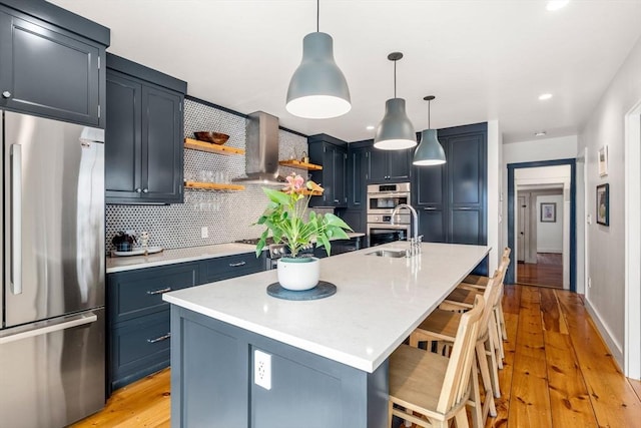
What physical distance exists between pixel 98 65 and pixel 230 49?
86 cm

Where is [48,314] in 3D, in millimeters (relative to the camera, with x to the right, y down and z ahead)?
(-1503, 554, 1759)

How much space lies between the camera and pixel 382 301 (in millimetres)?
1383

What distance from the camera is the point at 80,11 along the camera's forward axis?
1893 mm

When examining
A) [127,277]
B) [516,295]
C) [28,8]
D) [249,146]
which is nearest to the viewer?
[28,8]

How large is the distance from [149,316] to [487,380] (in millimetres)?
2343

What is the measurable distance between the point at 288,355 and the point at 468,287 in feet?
6.75

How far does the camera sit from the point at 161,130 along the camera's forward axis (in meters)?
2.78

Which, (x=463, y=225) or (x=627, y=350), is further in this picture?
(x=463, y=225)

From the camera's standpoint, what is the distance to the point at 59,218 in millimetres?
1790

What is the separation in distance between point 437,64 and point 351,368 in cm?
249

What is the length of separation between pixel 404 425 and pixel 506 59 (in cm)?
270

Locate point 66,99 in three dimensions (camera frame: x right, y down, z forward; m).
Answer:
(-1.50, -0.67, 1.88)

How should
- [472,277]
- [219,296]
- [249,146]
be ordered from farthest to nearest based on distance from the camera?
[249,146], [472,277], [219,296]

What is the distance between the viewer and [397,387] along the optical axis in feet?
4.03

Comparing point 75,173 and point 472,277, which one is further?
point 472,277

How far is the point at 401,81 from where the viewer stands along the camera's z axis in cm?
291

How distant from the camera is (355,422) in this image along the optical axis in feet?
3.01

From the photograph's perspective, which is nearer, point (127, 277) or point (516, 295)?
point (127, 277)

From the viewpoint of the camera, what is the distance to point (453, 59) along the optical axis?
249cm

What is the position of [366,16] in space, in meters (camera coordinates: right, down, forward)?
(0.28, -1.20, 1.94)

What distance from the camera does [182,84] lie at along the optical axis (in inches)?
114

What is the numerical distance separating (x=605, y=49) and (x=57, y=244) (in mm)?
3872
